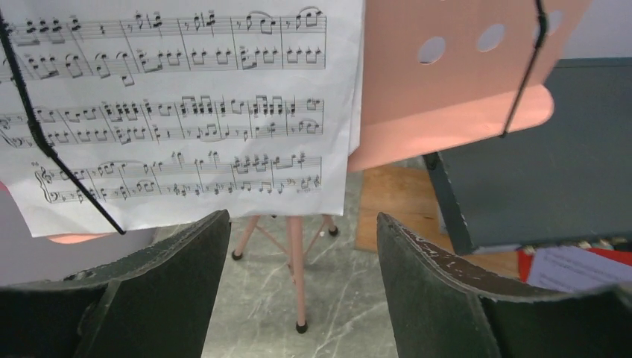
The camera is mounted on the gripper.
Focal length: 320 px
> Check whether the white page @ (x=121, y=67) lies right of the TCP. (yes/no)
No.
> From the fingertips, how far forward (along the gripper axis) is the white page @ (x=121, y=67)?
50 mm.
